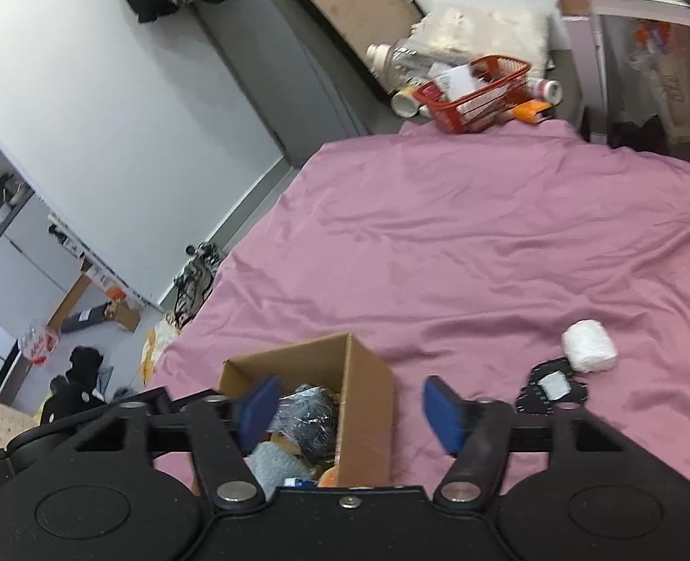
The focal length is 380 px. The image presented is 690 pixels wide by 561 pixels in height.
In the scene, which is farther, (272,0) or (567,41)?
(567,41)

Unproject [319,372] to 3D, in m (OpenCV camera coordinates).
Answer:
(-0.024, 0.086, 0.353)

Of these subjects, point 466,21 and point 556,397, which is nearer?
point 556,397

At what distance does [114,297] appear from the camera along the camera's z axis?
5.497ft

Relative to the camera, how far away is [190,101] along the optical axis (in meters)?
1.323

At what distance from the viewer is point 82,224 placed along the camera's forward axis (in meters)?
1.154

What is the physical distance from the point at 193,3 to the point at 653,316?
5.593ft

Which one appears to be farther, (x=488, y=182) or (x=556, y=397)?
(x=488, y=182)

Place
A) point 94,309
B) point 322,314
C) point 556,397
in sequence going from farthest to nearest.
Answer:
point 94,309 → point 322,314 → point 556,397

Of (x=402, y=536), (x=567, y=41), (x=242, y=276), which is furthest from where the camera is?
(x=567, y=41)

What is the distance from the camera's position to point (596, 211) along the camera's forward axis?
361 millimetres

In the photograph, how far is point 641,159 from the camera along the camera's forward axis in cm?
36.6

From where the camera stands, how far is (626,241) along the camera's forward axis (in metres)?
0.323

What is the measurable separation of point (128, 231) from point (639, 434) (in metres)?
1.537

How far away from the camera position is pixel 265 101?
1.501 meters

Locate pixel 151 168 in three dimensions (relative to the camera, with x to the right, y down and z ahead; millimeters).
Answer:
(-741, -434, 1290)

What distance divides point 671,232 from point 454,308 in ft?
0.869

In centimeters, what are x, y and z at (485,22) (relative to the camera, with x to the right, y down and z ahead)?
(32.4, -60.2, 69.5)

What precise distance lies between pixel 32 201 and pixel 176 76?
136.2 cm

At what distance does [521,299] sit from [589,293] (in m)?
0.068

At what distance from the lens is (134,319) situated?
4.884 feet

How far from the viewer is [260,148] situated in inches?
64.54

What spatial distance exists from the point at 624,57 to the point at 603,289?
725 millimetres
